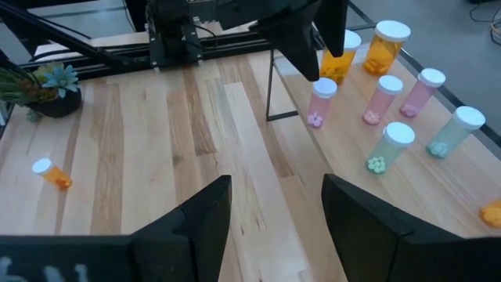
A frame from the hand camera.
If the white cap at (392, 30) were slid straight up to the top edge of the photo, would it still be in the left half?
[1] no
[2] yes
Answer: 1
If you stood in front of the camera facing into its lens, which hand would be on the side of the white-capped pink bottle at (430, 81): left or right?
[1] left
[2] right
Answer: 1
